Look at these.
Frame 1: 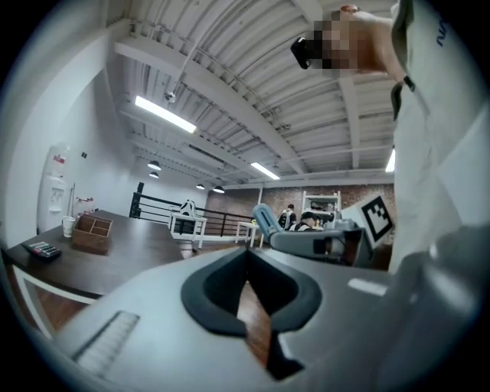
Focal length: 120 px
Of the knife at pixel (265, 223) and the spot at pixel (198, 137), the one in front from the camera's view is the knife at pixel (265, 223).
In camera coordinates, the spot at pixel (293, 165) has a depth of two hundred seventy-two centimetres.
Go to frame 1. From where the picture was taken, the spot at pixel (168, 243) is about sixty-seven centimetres away.
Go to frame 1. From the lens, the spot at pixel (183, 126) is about one hundred fifty-eight centimetres away.
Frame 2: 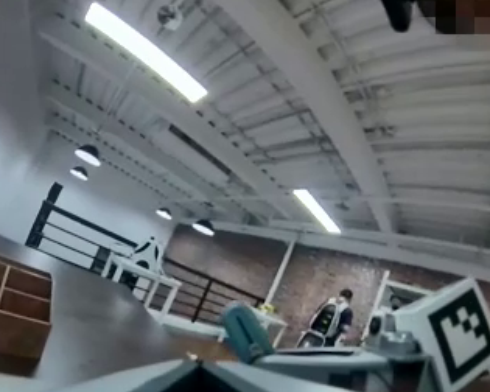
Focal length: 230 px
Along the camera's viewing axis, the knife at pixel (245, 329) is seventeen centimetres out.
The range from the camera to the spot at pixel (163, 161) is four hundred five centimetres.
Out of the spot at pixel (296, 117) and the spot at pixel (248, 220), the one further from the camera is the spot at pixel (248, 220).
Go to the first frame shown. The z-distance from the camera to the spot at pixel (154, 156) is three hundred ninety-one centimetres.
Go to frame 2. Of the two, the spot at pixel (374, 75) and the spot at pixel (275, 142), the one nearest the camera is the spot at pixel (374, 75).
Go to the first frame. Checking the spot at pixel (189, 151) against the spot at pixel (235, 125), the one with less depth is the spot at pixel (235, 125).
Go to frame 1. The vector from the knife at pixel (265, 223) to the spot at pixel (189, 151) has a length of three hundred fifty-six centimetres.
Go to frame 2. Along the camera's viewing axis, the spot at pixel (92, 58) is two hundred eight centimetres out.
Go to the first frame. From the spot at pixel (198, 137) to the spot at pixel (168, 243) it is two hundred seventy-one centimetres.
